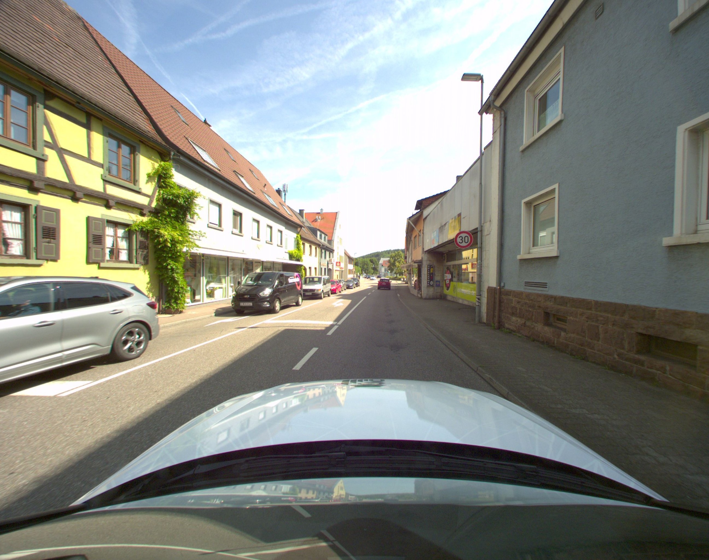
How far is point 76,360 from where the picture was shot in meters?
4.19

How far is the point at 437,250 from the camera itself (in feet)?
61.1

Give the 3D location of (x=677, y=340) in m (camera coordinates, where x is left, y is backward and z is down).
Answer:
(-4.02, -3.35, 0.78)

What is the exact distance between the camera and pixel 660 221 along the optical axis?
374 centimetres

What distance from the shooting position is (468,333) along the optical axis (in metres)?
7.15

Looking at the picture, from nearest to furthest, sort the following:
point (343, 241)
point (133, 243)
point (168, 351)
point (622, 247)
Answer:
1. point (622, 247)
2. point (168, 351)
3. point (133, 243)
4. point (343, 241)

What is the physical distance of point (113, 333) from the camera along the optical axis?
15.8 feet

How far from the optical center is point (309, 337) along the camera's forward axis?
7030 mm

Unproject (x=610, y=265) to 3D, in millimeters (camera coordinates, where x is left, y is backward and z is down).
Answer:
(-4096, -4327, -200)

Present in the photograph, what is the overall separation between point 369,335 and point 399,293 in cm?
2247

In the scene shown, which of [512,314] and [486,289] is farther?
[486,289]

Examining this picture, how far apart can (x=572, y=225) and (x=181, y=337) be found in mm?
9610

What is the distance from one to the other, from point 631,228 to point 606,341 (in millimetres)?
1806

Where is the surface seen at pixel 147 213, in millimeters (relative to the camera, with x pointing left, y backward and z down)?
(7870, -9867, -2374)

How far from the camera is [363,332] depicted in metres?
7.74

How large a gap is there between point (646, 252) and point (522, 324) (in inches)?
133

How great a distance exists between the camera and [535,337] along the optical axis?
6198mm

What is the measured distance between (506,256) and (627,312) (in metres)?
3.87

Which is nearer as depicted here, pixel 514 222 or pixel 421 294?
pixel 514 222

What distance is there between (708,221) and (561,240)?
228cm

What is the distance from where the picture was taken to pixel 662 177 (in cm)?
373

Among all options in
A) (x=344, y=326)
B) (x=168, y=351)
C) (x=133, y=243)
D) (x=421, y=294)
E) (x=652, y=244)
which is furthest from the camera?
(x=421, y=294)
